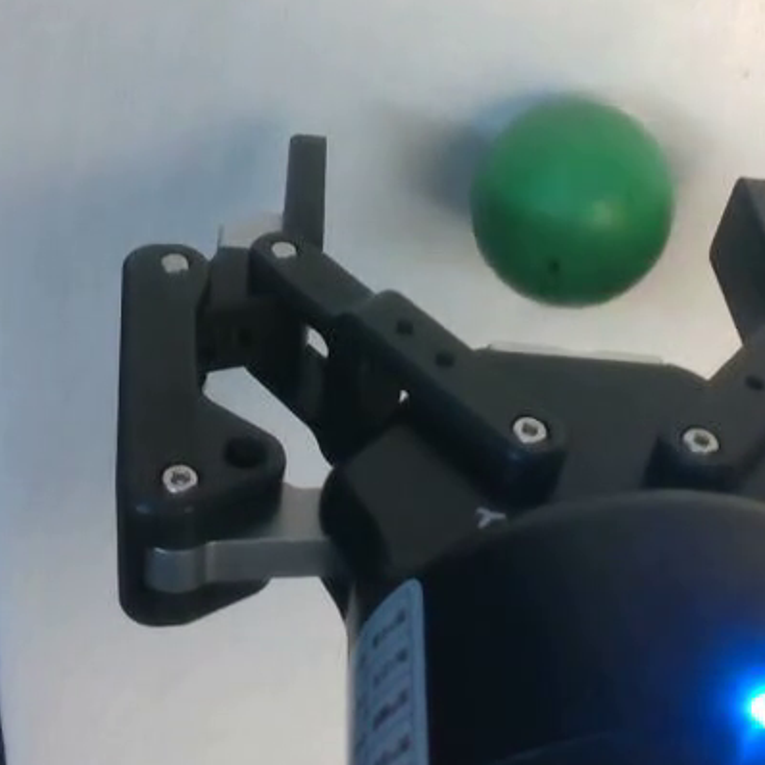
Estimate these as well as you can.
### How much is the width of the green ball? A rough figure will do. Spell it out.
forty-one millimetres

